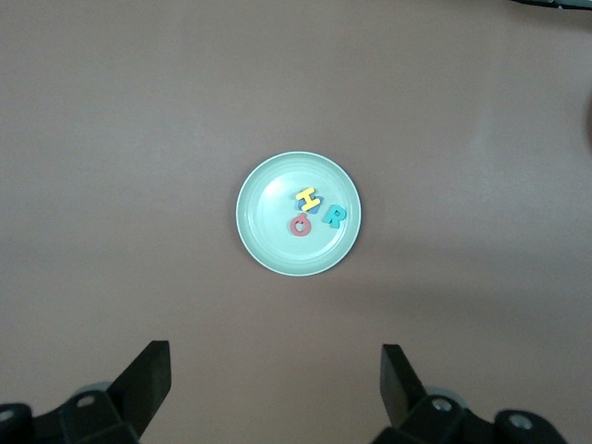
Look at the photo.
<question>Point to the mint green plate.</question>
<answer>(268, 250)</answer>
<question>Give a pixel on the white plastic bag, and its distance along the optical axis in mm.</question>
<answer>This photo doesn't show any white plastic bag.</answer>
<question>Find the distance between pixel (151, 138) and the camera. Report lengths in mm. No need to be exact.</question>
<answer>591 mm</answer>
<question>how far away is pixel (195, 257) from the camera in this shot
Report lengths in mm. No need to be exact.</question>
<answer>606 mm</answer>
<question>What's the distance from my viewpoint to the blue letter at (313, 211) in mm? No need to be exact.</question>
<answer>591 mm</answer>
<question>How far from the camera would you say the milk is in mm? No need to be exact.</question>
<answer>The camera can't see the milk from here.</answer>
